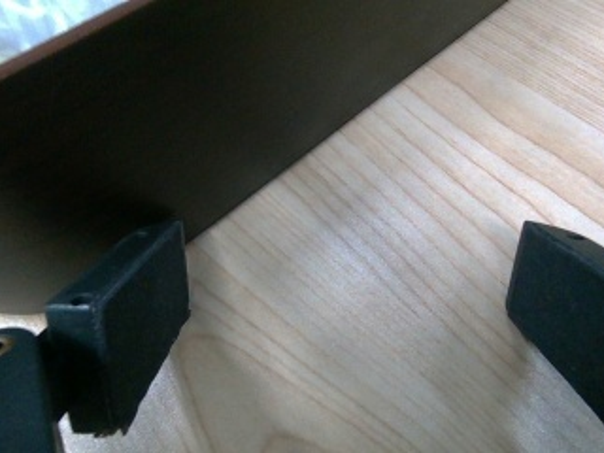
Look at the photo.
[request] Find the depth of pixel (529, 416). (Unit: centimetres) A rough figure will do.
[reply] 9
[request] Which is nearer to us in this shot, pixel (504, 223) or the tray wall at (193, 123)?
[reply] tray wall at (193, 123)
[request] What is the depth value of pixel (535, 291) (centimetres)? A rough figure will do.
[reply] 8
